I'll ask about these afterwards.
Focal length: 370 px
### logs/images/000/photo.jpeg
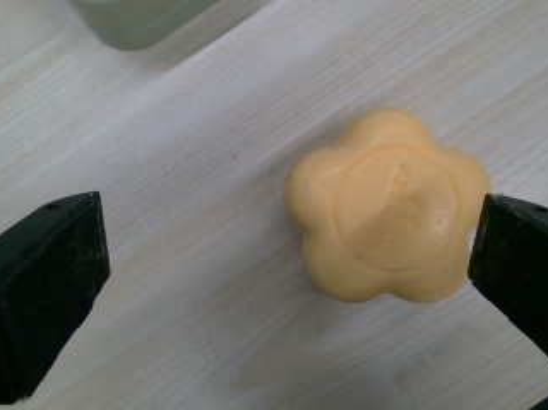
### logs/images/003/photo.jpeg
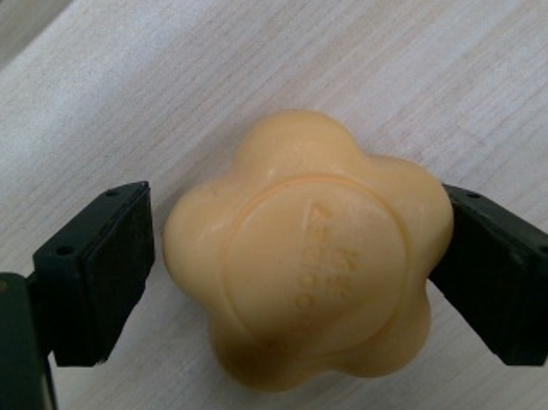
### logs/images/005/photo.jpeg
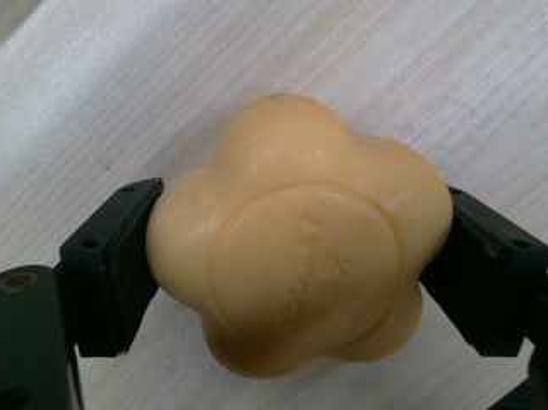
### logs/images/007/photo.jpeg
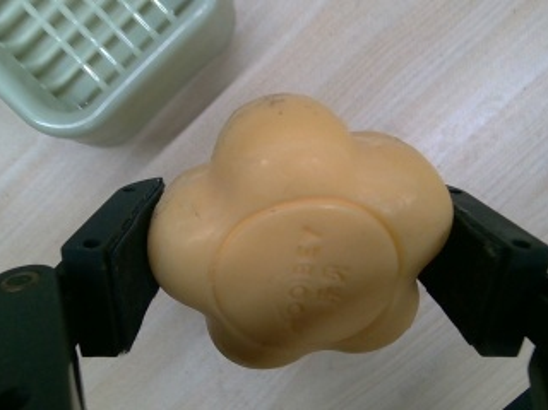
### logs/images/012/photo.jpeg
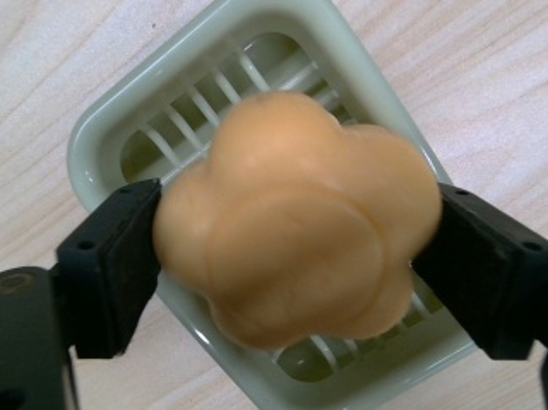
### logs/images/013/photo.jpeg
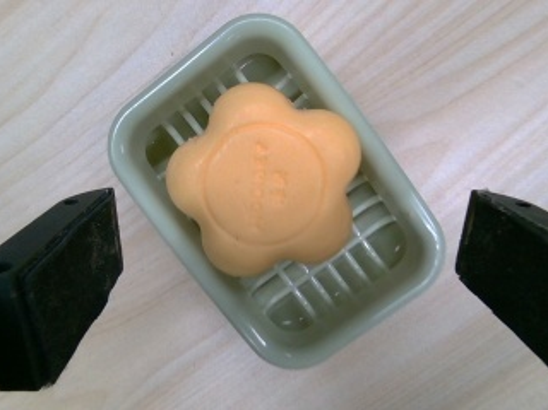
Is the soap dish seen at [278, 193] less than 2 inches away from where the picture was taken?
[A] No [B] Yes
A
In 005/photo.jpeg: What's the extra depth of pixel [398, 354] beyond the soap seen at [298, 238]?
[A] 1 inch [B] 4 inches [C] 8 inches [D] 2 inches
D
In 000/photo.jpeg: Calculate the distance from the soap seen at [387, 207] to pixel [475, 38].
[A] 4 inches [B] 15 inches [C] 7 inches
A
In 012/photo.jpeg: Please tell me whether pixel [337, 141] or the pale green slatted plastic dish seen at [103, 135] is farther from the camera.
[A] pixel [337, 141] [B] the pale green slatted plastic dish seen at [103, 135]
B
